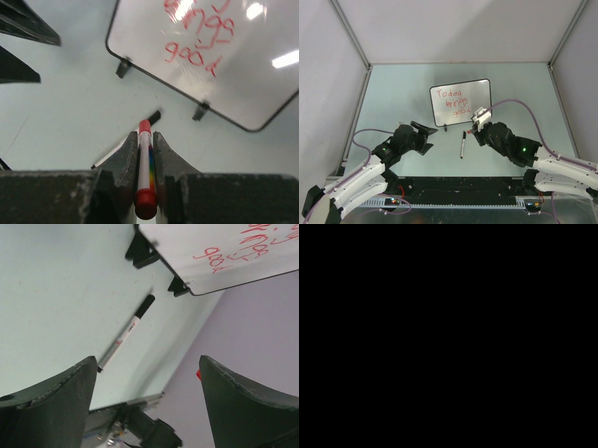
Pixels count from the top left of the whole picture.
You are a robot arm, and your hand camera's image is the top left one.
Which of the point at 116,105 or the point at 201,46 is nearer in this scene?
the point at 201,46

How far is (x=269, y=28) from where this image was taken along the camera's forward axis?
10.11 inches

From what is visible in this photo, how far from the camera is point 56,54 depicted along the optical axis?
36.5 centimetres

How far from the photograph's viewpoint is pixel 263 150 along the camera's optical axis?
34.2cm

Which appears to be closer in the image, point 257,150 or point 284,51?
point 284,51

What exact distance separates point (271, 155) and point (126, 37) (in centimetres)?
31.4

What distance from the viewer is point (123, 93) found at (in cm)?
35.3

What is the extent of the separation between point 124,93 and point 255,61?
20.9 cm

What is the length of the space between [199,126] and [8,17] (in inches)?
11.55

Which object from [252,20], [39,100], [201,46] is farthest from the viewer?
[39,100]

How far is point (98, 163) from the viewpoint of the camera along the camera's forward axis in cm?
31.1

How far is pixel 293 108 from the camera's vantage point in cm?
36.7

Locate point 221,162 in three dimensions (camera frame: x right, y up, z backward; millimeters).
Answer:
(119, -84, -331)

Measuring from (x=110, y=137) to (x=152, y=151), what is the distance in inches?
8.93

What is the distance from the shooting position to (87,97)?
346mm

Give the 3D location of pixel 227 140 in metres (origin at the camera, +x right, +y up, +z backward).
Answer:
(0.132, -0.048, -0.342)

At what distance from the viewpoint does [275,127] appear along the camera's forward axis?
0.355 m
